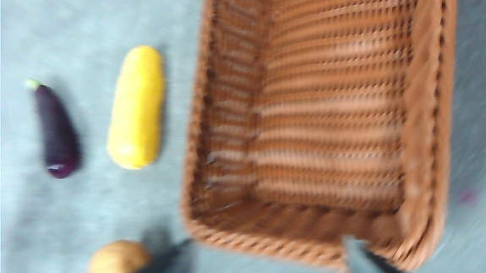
To look directly at the basket at (319, 124), should a person facing the camera head-on turn left or right?
left

Which vertical edge of the picture, left or right, is nearest to the basket at (319, 124)?
right

